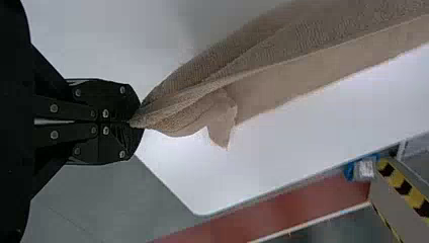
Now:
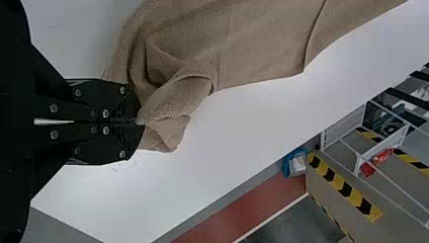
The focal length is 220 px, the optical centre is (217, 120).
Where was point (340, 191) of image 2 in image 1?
[416, 209]
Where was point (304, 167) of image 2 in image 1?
[371, 173]
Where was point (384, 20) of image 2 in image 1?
out of view
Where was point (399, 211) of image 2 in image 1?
out of view
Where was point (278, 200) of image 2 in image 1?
[333, 203]
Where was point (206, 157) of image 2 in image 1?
[288, 138]
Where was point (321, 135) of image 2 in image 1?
[400, 141]
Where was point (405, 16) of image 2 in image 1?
out of view
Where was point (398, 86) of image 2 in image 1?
out of view
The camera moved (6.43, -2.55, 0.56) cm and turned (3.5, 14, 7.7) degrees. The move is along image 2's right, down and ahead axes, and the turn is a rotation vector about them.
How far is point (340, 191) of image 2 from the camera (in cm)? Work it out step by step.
Match in image 1: (416, 209)
Lens distortion: small
Corrected for the turn = (416, 209) rotated by (-3.5, -14, -7.7) degrees = (346, 188)
Disparity in x = 346 - 340 = 6 px, too small to triangulate
Depth ≈ 201.1 cm
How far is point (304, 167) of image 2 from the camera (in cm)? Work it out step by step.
Match in image 1: (371, 173)
Lens distortion: small
Corrected for the turn = (371, 173) rotated by (-3.5, -14, -7.7) degrees = (308, 164)
Disparity in x = 308 - 304 = 4 px, too small to triangulate
Depth ≈ 215.6 cm
